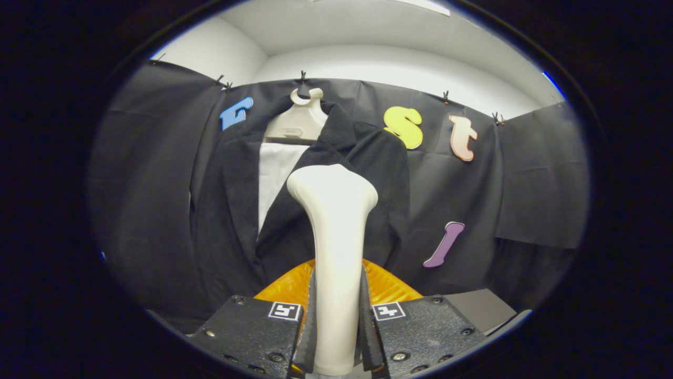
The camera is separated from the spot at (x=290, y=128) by 268 mm.
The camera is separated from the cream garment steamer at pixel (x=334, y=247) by 111 mm.
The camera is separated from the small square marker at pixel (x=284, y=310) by 56 mm.
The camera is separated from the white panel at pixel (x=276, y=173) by 251 mm.
